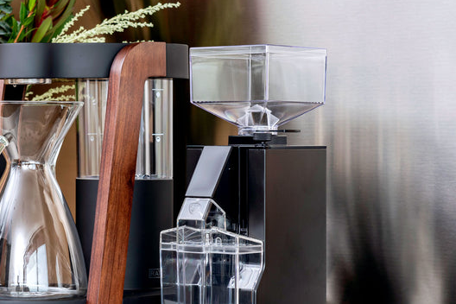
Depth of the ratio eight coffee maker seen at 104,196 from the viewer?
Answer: 6.1 feet.
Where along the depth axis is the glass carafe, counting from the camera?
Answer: 6.3 feet.
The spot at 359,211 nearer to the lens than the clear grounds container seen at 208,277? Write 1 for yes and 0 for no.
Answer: 0
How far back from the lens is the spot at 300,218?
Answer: 6.1 feet.
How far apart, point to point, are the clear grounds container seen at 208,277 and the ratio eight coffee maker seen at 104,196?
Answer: 0.5 feet.
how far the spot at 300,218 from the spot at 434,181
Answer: 0.9 feet.
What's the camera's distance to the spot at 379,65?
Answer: 6.9 feet.
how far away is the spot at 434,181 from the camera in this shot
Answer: 6.7 feet.
